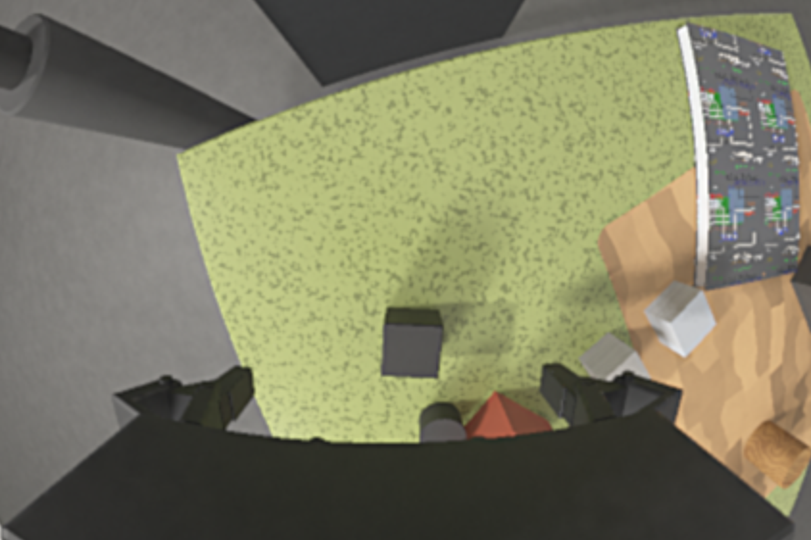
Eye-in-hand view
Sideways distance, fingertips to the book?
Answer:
Right 231mm
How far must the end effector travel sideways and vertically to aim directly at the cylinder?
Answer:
Right 325mm, down 147mm
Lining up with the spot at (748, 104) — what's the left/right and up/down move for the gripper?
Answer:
Right 246mm, up 133mm
